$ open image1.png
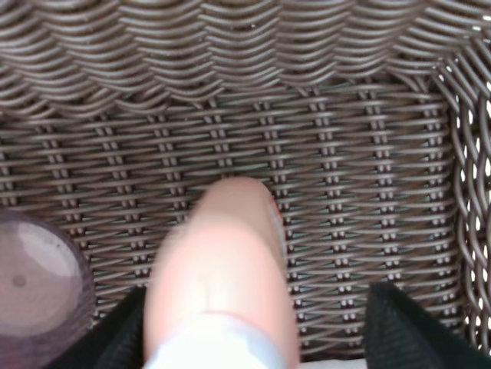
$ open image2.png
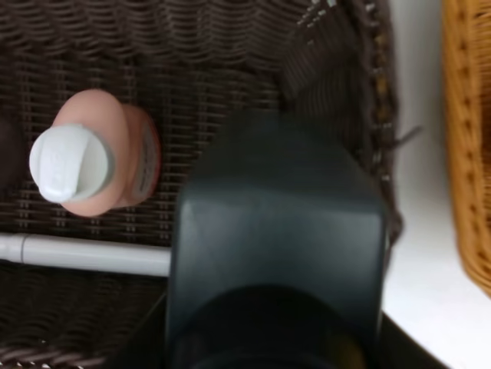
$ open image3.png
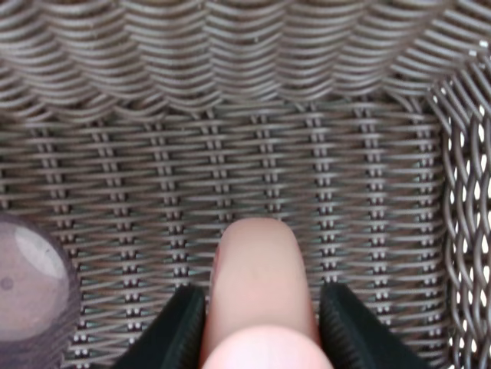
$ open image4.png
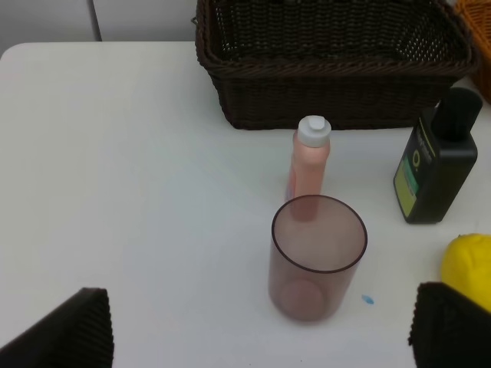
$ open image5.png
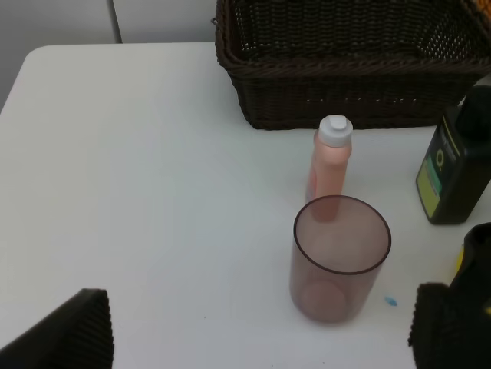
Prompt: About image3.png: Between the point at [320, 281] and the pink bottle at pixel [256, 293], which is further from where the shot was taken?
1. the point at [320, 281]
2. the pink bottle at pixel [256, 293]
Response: 1

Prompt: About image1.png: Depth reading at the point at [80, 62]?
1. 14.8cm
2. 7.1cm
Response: 1

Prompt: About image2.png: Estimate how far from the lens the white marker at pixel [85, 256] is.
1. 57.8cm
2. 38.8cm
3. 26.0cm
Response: 3

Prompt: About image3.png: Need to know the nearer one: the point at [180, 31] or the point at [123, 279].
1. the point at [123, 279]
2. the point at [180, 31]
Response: 2

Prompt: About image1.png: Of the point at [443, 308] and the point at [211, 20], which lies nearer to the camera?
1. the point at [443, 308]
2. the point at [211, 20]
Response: 2

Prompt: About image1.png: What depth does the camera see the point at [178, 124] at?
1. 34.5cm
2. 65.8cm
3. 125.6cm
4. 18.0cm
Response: 4

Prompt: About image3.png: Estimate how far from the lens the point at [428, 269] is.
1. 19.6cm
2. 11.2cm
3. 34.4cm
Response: 1

